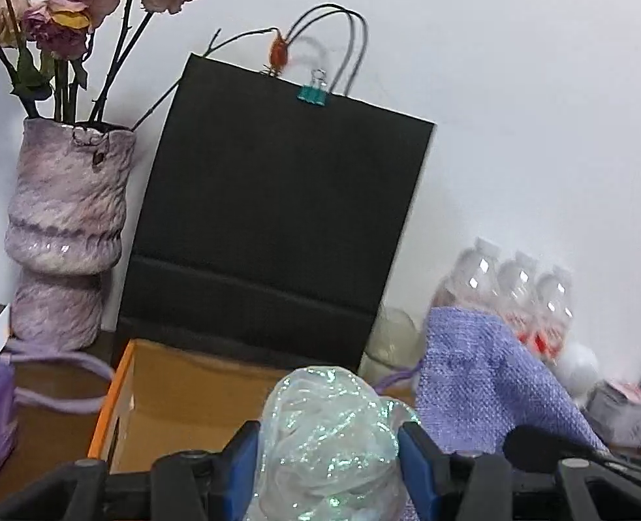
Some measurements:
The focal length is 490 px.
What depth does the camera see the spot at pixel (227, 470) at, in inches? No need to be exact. 4 inches from the camera.
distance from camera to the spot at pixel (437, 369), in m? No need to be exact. I'd estimate 0.21 metres.
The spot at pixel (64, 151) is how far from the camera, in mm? The camera is 415 millimetres from the spot at pixel (64, 151).
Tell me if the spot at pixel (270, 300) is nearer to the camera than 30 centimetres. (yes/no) no
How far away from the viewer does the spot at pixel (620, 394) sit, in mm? Estimated at 647 millimetres.
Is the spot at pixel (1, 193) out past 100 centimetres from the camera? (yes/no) no
